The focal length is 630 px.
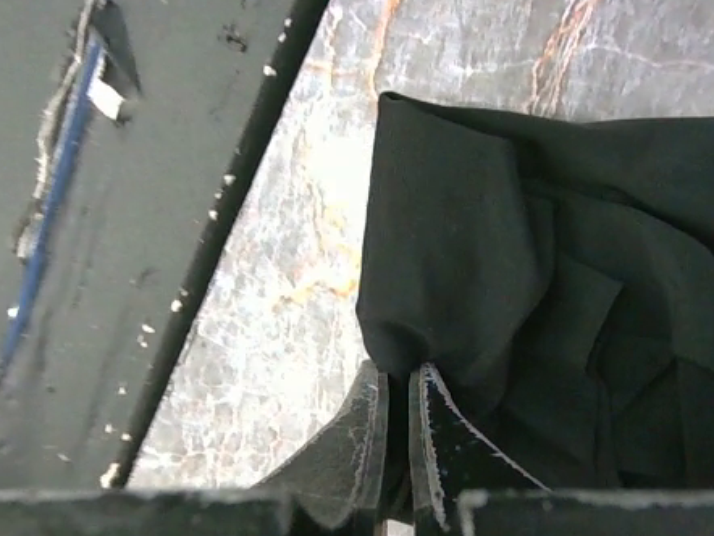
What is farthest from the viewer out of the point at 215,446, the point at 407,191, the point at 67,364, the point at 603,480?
the point at 67,364

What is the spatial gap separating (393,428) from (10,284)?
0.550 feet

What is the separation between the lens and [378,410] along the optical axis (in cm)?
11.6

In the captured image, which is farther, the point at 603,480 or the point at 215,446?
the point at 215,446

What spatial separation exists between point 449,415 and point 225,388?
103 millimetres

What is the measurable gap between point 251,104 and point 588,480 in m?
0.129

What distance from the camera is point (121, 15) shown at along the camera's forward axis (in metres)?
0.194

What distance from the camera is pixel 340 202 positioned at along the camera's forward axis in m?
0.169

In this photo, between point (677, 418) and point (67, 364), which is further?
point (67, 364)

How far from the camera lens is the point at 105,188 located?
0.684 feet

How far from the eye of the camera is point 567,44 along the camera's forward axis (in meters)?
0.137

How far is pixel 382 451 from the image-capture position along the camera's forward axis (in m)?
0.100

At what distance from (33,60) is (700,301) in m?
0.208

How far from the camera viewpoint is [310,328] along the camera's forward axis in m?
0.177

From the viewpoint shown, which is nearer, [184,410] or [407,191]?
[407,191]

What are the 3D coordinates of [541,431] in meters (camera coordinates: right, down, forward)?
(0.040, 0.036, 0.134)

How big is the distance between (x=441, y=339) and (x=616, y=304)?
0.038 m

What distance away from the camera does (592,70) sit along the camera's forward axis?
0.443 feet

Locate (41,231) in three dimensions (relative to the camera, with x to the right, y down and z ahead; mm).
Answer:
(-106, -12, 222)

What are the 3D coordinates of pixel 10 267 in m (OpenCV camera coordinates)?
(-0.121, 0.000, 0.231)

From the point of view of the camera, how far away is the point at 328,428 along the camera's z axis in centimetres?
10.5

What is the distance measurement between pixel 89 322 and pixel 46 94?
74 mm

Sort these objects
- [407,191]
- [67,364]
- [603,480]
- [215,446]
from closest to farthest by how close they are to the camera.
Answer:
1. [603,480]
2. [407,191]
3. [215,446]
4. [67,364]
